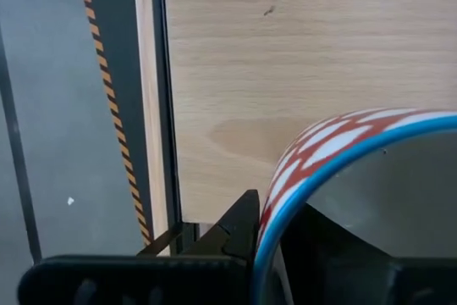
> How far do I need to slide sideways to line up with the mug at (403,170)?
3.0 inches to the right to line up with the mug at (403,170).
> Advance the TCP 4 inches along its approach direction: would it remain short of the mug at (403,170)?
nope
